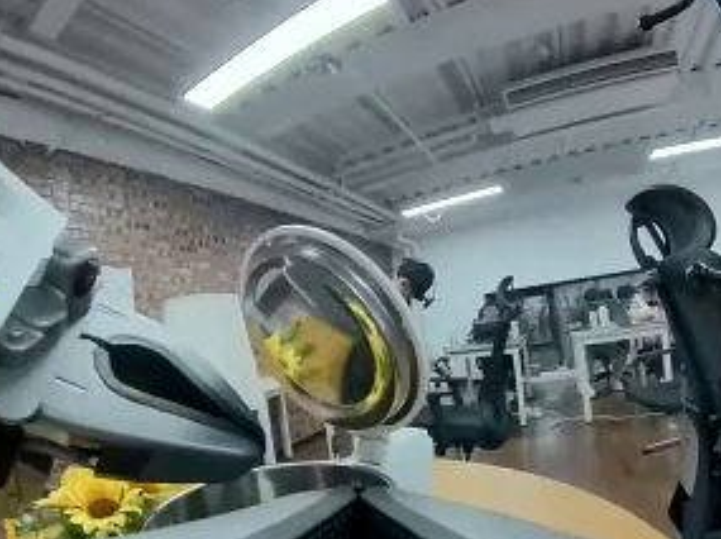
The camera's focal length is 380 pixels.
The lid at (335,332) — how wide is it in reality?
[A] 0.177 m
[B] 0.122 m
[B] 0.122 m
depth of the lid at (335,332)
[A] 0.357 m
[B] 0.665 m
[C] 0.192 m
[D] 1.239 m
[C] 0.192 m
